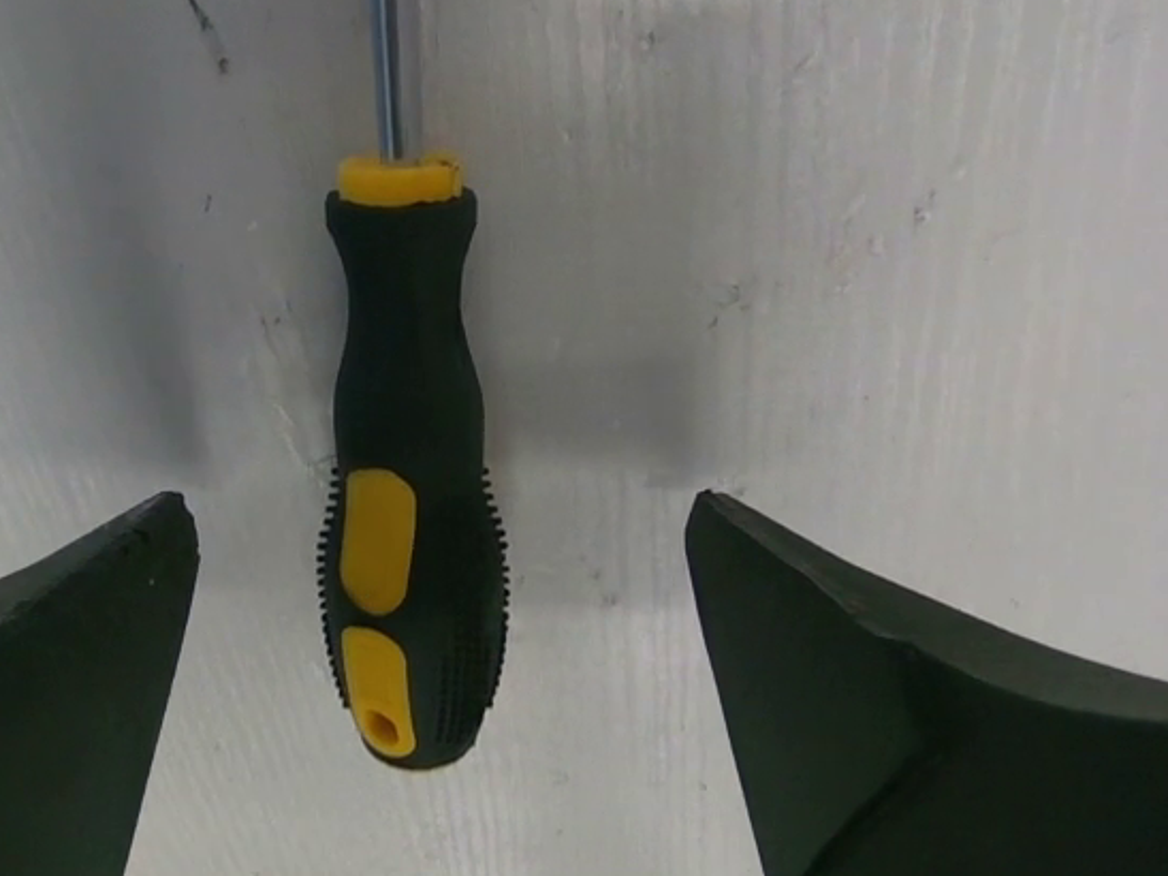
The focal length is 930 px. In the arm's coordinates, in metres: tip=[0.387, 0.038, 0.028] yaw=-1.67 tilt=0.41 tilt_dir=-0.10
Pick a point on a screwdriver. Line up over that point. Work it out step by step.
Screwdriver: pixel (408, 501)
Spot straight below the gripper: (444, 511)
Gap right in the picture ≈ -0.004 m
Gap up in the picture ≈ 0.012 m
Picture right, in the arm's axes = (cos(yaw), sin(yaw)) = (cos(-1.67), sin(-1.67)) = (-0.099, -0.995)
Picture up, in the arm's axes = (-sin(yaw), cos(yaw)) = (0.995, -0.099)
Move = gap right × picture right + gap up × picture up = -0.004 × (-0.099, -0.995) + 0.012 × (0.995, -0.099) = (0.012, 0.003) m
Goal = tip + move = (0.387, 0.038) + (0.012, 0.003) = (0.399, 0.041) m
Distance to move = √(0.012² + 0.003²) = 0.012 m
Lined up before the move (within 0.02 m)? 0.012 < 0.02, so yes
